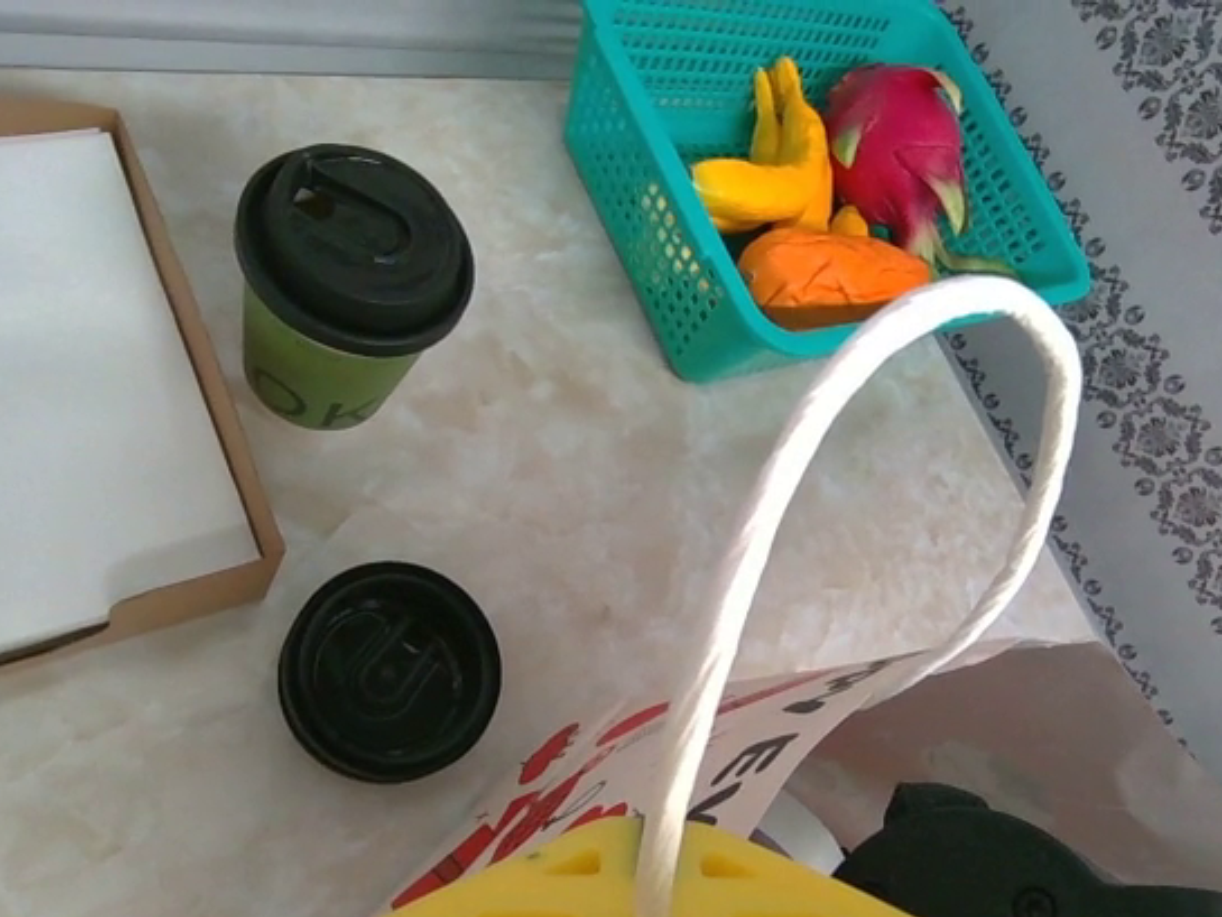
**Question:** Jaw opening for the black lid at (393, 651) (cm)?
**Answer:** Just about 8.9 cm.

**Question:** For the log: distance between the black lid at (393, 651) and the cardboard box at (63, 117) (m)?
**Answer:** My estimate is 0.258 m.

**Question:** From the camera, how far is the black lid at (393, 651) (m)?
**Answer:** The camera is 0.378 m from the black lid at (393, 651).

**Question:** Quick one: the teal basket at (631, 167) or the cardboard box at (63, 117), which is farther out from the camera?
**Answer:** The teal basket sits farther back.

